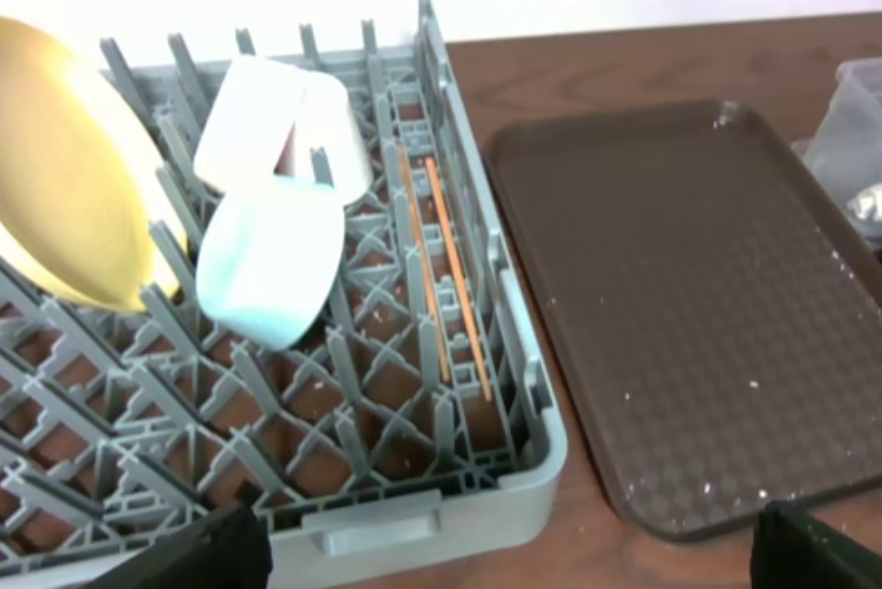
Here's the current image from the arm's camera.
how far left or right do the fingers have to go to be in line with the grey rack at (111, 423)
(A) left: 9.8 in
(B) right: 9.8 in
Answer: A
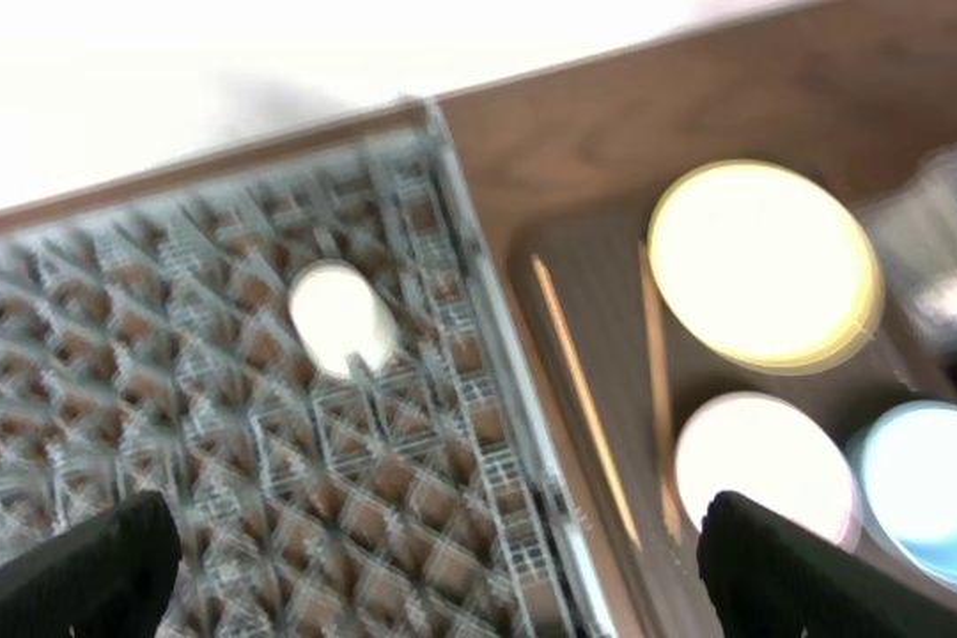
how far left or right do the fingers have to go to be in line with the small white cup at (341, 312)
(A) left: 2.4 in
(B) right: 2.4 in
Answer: A
